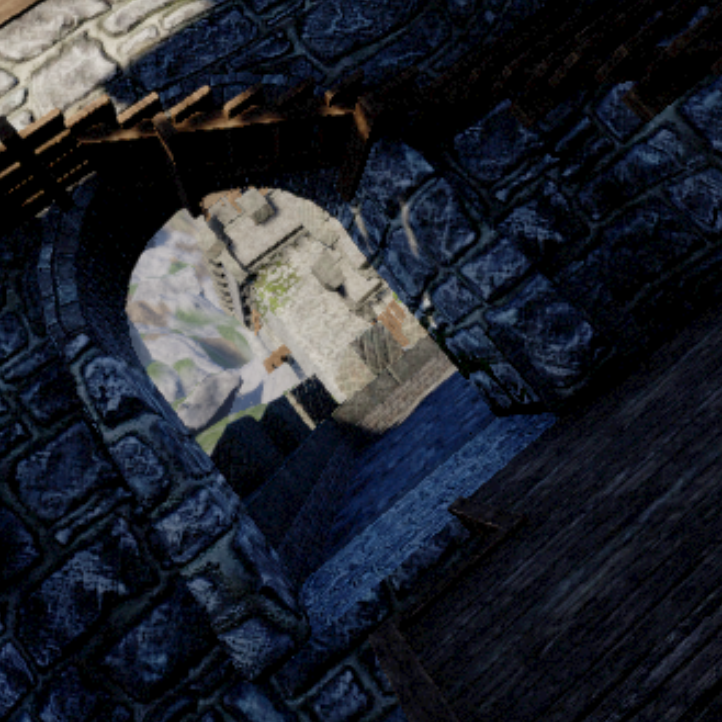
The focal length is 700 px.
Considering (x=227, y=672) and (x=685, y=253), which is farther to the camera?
(x=685, y=253)

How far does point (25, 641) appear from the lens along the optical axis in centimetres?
506

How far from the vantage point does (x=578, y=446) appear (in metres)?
5.20

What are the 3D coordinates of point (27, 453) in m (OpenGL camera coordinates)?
(-2.69, -0.72, -5.52)

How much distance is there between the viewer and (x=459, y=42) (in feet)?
20.7

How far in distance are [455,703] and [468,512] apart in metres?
2.31

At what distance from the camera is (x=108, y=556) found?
5.53m

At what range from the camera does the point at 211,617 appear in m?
5.39

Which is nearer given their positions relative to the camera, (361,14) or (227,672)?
(227,672)

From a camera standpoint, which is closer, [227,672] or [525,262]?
[227,672]

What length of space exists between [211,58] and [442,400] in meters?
8.93

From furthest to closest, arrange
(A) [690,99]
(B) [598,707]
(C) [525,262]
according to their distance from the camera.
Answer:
(C) [525,262]
(A) [690,99]
(B) [598,707]

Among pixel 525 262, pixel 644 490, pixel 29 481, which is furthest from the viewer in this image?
pixel 525 262

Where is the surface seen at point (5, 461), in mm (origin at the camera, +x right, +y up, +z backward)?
(-2859, -789, -5494)

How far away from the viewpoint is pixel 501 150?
6329 millimetres

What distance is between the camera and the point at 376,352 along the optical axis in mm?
17793

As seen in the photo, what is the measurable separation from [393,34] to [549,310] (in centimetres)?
292

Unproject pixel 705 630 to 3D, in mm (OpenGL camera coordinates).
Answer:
(1113, -863, -2546)

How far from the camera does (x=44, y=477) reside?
18.1 ft

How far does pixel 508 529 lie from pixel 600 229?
3.07 m

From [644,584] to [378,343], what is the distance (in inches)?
590

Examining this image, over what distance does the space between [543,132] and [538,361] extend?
206 cm

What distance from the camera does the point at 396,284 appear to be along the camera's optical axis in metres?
7.87
